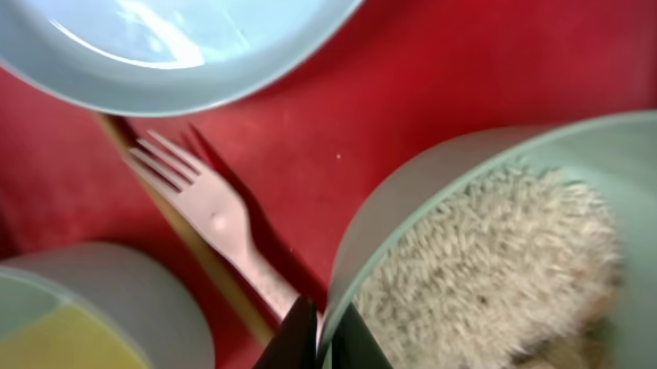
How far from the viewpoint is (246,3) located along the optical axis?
4.67 inches

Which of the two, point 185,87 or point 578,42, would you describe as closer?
point 578,42

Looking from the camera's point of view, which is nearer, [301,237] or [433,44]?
[433,44]

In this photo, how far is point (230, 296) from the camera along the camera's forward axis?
0.159 meters

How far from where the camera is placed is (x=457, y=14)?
11.3 centimetres

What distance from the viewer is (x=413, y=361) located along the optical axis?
0.129 m

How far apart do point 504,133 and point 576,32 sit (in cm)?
3.5

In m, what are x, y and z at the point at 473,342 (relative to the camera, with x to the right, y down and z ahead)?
(0.050, 0.055, 0.129)

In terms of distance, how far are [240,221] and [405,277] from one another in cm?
6.5

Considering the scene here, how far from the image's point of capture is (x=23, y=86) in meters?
0.149

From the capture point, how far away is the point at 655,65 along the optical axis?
0.353ft

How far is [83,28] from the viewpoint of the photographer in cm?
13.3

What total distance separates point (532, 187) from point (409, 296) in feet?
0.176

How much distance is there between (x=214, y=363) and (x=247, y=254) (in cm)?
6.2

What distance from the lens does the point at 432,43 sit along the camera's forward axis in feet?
0.384

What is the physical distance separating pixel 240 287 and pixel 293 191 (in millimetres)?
51

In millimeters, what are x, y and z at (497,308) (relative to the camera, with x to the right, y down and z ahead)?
(57, 42, 126)

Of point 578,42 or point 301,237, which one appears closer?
point 578,42

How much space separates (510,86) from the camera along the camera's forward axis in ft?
0.382

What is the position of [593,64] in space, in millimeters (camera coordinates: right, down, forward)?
(80, -36, 110)

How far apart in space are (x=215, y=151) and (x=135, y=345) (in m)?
0.072
